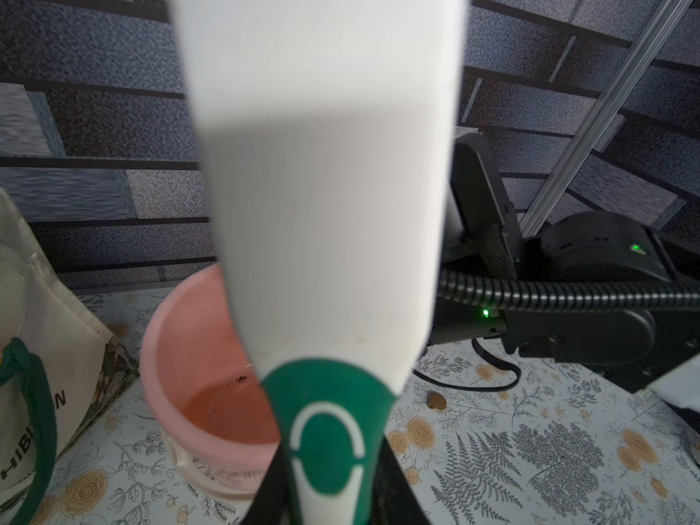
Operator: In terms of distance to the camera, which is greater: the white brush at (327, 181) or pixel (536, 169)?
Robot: pixel (536, 169)
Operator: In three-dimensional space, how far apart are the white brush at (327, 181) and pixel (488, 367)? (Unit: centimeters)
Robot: approximately 59.7cm
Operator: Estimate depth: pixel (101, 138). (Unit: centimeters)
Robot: approximately 36.7cm
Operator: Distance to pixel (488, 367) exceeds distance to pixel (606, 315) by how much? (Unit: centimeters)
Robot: approximately 40.5cm
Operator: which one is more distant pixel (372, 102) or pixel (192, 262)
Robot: pixel (192, 262)
